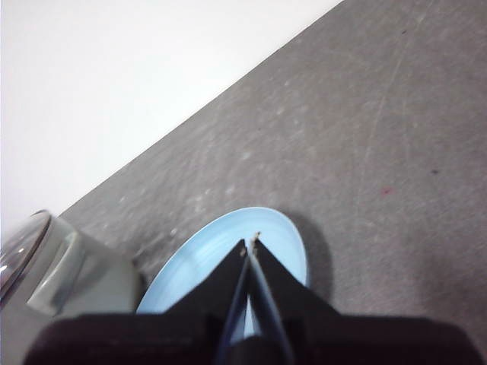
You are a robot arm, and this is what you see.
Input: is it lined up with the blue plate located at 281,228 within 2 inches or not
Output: nope
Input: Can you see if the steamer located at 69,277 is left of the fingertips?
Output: yep
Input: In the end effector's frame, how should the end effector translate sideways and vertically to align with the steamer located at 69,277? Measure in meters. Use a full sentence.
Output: To center the steamer located at 69,277 on the tool axis, the gripper moves 0.149 meters to the left and 0.105 meters down.
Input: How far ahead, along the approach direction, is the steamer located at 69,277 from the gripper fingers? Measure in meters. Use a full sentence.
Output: The gripper's remaining advance to be level with the steamer located at 69,277 is 0.123 meters.
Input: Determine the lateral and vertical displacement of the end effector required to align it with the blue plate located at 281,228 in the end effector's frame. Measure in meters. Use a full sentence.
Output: The sideways and vertical offset from the gripper's axis to the blue plate located at 281,228 is 0.029 meters to the right and 0.077 meters down.
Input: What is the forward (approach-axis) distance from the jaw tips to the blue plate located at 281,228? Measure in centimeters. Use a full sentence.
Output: For the fingertips to be even with the blue plate located at 281,228, the arm must advance 15.4 centimeters.
